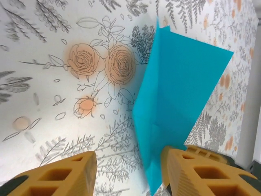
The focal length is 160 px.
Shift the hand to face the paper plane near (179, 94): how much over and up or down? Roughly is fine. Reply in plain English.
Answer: That's 2 inches to the right and 0 inches up.
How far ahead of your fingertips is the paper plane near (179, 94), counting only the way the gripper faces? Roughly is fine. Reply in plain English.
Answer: Approx. 3 inches.
